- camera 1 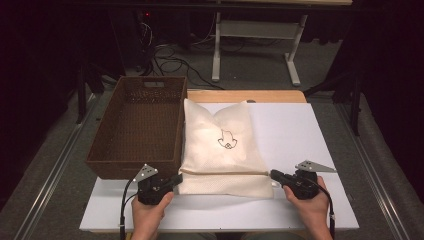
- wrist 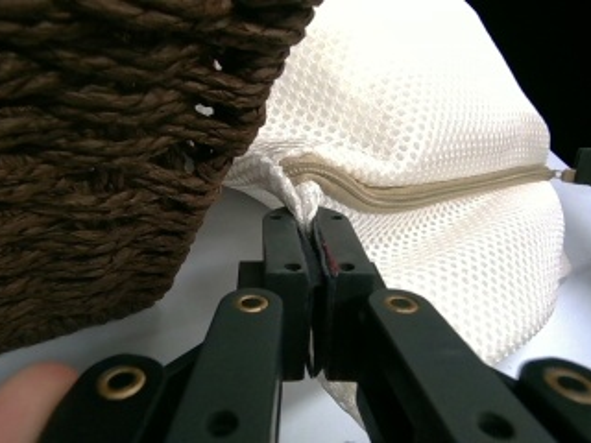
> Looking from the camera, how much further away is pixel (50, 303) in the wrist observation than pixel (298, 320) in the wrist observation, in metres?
0.024 m
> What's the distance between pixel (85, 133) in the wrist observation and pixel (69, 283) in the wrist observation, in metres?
0.050 m
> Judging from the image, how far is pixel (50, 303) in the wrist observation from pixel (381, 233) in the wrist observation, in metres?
0.119 m
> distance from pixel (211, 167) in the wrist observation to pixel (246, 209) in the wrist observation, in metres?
0.102 m
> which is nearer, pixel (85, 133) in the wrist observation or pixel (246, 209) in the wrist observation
pixel (85, 133) in the wrist observation
